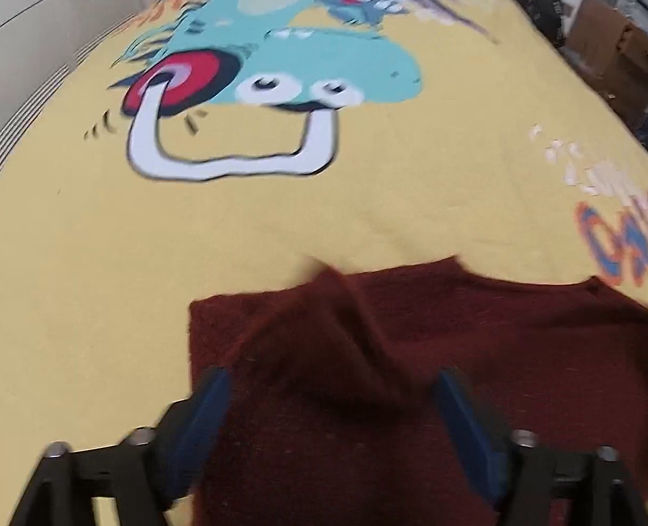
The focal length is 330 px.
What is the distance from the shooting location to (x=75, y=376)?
0.620 feet

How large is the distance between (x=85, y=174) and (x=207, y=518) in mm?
359

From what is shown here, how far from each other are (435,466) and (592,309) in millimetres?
204

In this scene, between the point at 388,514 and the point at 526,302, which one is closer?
the point at 388,514

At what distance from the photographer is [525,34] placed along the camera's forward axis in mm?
752

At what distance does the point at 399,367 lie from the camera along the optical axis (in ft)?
0.623

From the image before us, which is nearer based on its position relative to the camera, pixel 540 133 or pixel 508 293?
pixel 508 293

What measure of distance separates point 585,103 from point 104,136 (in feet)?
3.168

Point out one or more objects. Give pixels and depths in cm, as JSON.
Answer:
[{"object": "dark red knitted garment", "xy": [509, 362], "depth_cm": 20.2}, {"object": "yellow bedspread", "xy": [115, 270], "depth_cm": 23.6}]

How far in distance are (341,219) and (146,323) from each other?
0.177 m

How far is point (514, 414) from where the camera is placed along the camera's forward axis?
0.181 m

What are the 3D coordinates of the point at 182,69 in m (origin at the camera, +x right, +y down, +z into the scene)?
(-0.214, -0.295, 0.402)

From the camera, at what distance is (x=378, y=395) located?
18.2 cm

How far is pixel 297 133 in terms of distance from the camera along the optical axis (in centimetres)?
32.6

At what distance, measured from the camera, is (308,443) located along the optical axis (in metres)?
0.168

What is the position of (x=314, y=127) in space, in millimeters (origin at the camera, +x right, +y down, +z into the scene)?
(-11, -146, 333)

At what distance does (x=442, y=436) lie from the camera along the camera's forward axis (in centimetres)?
17.3

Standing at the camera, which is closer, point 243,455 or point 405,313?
point 243,455
